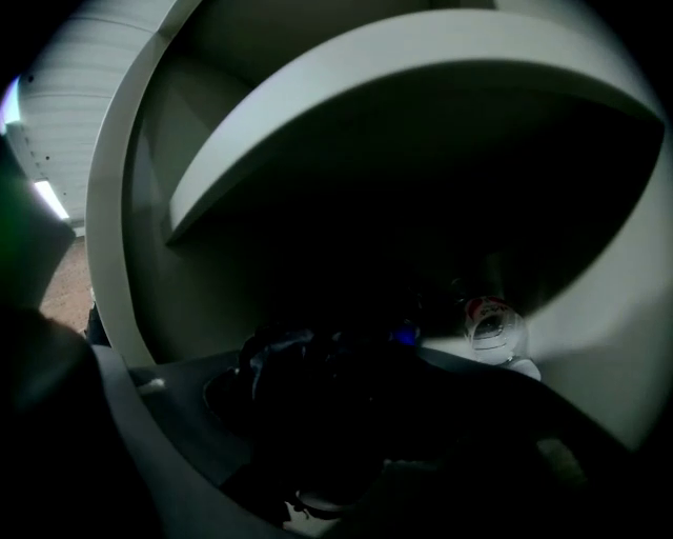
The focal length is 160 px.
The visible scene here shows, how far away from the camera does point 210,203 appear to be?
6.1 centimetres

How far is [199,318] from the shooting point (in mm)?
103

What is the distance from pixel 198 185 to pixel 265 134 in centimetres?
3.9

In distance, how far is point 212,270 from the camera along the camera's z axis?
12.3 centimetres

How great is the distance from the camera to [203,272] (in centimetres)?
11.4

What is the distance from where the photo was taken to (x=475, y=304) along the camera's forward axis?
15.1cm

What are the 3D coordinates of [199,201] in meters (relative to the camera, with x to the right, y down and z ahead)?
(-0.059, -0.027, 0.053)

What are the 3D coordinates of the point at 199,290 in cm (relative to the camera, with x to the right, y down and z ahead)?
(-11.5, 2.1, 10.8)

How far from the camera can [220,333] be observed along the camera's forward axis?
11.8 cm

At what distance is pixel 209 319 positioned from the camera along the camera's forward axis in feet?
0.37

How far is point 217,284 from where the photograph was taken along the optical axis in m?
0.12

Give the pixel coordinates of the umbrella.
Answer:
[277, 354]

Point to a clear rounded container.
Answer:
(492, 328)
